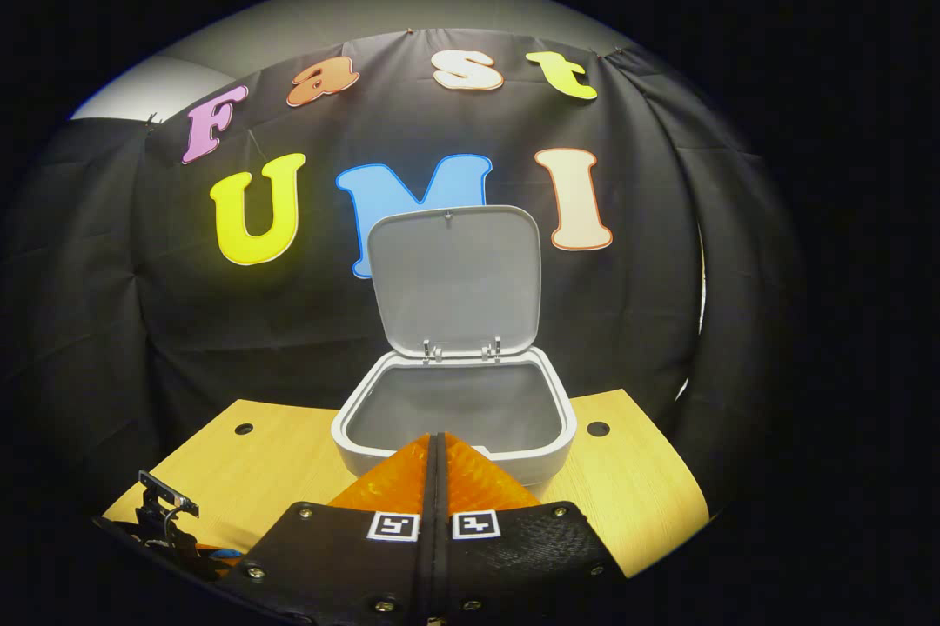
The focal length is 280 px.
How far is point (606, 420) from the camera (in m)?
0.540
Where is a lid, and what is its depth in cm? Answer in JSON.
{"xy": [454, 257], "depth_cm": 31.2}
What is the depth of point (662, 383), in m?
0.660
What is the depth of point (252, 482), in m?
0.362
